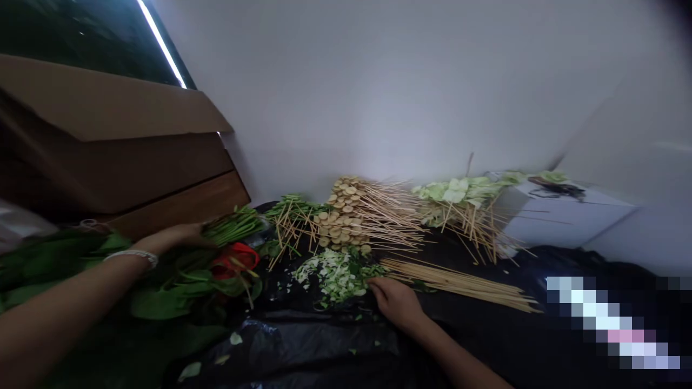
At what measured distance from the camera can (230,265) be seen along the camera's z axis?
36.6 centimetres

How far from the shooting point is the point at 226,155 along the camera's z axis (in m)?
0.60

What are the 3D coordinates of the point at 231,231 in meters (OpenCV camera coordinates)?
(-0.329, 0.123, 0.458)

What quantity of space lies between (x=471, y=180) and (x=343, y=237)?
491 millimetres

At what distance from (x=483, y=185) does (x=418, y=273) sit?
0.38 m

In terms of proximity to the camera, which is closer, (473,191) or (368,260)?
(368,260)

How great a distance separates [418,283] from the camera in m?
0.38

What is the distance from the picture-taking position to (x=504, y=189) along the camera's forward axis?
1.579 ft

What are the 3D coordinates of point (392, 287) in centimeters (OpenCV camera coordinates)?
(7.6, 22.7, 31.8)

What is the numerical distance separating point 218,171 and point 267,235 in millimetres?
342

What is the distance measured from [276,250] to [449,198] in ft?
1.75

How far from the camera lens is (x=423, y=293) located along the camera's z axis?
361 mm

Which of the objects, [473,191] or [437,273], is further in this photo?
[473,191]

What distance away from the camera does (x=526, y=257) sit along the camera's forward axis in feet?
1.43

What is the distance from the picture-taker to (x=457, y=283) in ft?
1.24

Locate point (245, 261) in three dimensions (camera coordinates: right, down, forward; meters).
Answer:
(-0.255, 0.205, 0.401)

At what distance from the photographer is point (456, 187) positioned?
0.51 m

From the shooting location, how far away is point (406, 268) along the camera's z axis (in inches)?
16.64

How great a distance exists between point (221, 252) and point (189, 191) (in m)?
0.28

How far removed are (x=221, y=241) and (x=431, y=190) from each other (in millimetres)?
632

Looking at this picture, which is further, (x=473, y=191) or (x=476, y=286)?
(x=473, y=191)
